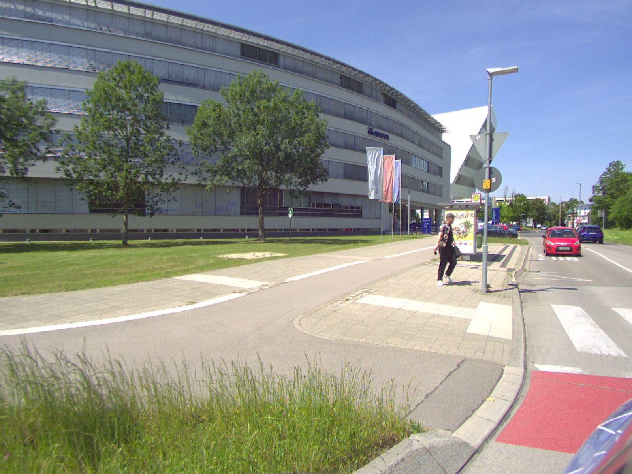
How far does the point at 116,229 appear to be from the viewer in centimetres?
3142

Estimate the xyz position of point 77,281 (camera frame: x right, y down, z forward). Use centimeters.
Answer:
(-555, 100, 885)

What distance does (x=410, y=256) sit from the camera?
17473mm

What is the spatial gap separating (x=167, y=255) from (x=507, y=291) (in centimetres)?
1116

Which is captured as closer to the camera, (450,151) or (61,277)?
(61,277)

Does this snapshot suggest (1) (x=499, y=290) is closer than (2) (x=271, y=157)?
Yes

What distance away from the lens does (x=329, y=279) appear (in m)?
10.0

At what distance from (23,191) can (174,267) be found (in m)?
25.4

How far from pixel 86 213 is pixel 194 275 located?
25529 mm

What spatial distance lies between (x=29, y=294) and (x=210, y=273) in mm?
4191

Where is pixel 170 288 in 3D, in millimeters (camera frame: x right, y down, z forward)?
(-3177, 1074, 8373)

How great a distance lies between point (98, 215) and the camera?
30.7 meters

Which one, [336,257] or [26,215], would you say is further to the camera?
[26,215]

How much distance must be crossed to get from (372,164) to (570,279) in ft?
66.4

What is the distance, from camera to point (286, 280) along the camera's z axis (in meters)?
9.67

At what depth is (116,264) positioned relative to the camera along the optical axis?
11772 mm

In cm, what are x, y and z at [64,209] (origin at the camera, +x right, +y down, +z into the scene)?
(-1978, -206, 2979)

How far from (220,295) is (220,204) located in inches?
1131

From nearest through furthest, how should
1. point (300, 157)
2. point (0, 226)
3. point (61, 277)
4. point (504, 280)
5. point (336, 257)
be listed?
point (61, 277), point (504, 280), point (336, 257), point (300, 157), point (0, 226)

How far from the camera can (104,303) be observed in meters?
6.87

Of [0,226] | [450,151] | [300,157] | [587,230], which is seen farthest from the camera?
[450,151]

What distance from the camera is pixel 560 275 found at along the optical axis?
43.5ft

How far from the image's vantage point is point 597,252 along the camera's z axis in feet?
73.9
